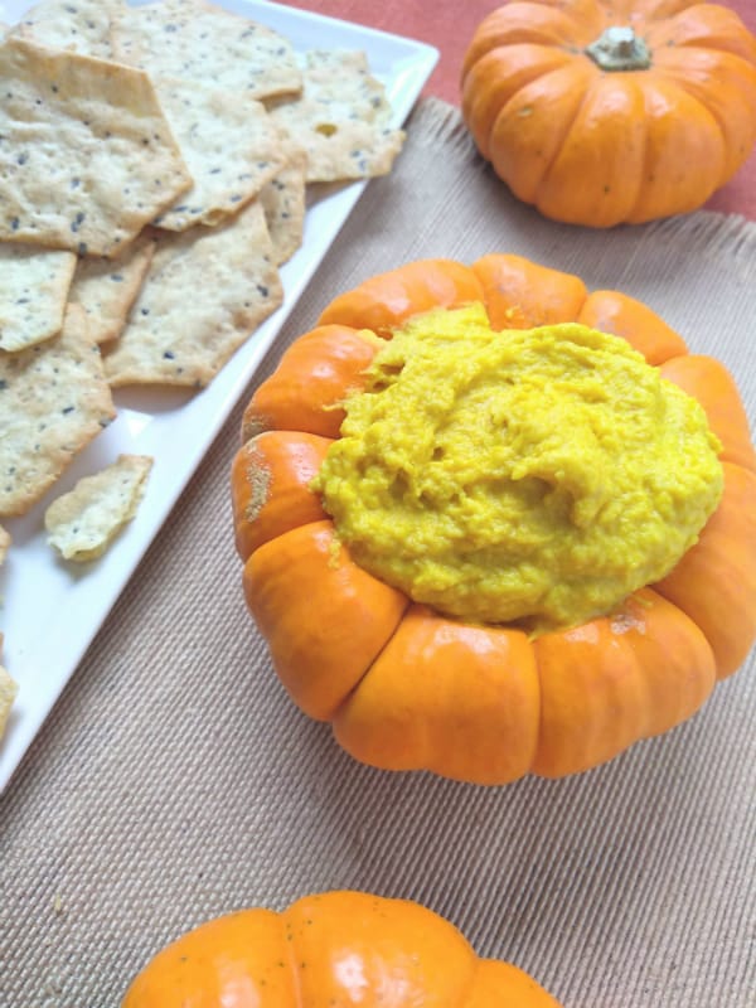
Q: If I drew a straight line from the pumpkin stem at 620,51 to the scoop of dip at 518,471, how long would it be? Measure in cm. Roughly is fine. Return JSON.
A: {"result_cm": 12}
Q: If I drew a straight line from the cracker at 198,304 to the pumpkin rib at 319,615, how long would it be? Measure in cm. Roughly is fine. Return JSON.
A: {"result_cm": 8}
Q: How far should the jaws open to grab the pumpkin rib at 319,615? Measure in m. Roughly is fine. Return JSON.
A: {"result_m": 0.03}
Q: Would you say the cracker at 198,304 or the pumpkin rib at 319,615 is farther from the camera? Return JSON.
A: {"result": "cracker"}
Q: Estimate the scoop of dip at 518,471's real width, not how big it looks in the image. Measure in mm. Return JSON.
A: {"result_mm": 60}
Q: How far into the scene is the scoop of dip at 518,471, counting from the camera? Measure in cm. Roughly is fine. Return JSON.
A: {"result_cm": 22}
